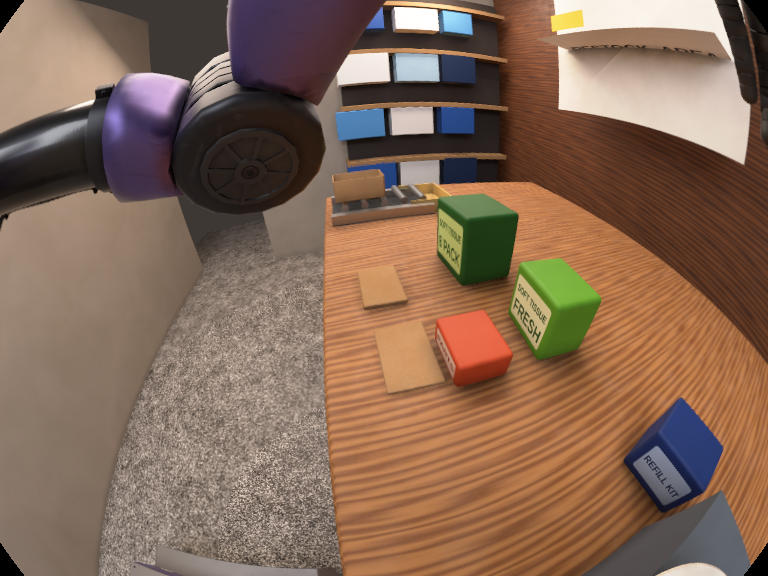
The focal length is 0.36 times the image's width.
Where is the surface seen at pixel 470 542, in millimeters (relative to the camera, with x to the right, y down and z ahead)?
(96, 282, 205)

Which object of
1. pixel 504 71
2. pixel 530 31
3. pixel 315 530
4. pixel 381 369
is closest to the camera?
pixel 381 369

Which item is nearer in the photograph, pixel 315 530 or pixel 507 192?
pixel 315 530

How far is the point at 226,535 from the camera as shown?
623 millimetres

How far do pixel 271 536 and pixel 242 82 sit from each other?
1190mm

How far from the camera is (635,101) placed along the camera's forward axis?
1.927ft

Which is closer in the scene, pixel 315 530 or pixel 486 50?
pixel 315 530

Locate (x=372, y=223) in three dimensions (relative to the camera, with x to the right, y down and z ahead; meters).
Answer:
(-0.038, -0.216, 0.912)

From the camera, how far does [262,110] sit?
13.0cm

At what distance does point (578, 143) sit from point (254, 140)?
176.4 cm

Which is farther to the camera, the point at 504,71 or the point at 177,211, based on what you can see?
the point at 177,211

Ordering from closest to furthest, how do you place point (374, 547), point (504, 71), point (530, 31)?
point (374, 547)
point (530, 31)
point (504, 71)

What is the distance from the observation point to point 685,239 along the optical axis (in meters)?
0.664

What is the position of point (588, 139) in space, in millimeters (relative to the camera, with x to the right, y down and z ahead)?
(1143, -830, 1098)

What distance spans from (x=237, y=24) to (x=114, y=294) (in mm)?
1805

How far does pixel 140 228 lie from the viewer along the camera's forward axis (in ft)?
4.468

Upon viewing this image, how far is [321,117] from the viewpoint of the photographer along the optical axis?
172.5 cm

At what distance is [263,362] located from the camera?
136.5 cm

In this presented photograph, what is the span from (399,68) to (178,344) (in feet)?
7.740

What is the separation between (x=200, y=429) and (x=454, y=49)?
2814mm

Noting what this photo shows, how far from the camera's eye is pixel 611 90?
677 mm

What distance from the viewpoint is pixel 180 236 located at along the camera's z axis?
189.8cm

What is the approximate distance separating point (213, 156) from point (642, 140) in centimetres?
156.6
